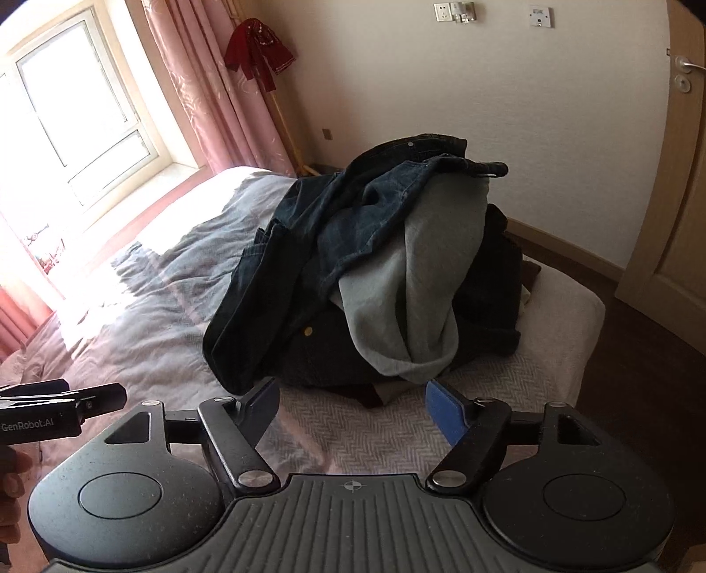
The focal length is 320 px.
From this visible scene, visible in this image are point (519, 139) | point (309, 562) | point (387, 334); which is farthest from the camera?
point (519, 139)

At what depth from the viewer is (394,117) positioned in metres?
1.611

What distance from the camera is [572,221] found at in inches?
48.05

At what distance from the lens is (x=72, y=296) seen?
1.136m

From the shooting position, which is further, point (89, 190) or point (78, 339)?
point (89, 190)

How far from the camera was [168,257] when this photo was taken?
1047 mm

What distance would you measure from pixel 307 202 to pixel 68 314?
1.259m

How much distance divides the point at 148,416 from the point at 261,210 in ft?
3.393

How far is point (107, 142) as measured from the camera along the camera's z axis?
187.0 centimetres

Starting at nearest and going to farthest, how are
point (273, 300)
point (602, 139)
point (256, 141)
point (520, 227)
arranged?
point (273, 300) → point (602, 139) → point (520, 227) → point (256, 141)

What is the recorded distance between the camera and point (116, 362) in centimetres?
77.5

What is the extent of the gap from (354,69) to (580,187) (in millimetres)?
1338

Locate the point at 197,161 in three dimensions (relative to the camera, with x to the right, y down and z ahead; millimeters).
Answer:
(-985, -929, 1824)

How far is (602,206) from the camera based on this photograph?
1051 millimetres

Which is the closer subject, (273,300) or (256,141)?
(273,300)

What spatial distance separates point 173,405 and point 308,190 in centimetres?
54.7

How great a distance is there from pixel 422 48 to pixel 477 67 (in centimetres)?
29.1

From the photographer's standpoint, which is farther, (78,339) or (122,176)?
(122,176)

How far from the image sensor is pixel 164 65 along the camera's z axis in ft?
4.328

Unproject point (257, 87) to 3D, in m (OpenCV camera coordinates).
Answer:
(-0.589, -1.376, 1.696)

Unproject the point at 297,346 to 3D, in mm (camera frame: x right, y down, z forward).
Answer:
(-87, 70, 543)

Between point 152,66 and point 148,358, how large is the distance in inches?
68.49

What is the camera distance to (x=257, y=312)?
1.765ft
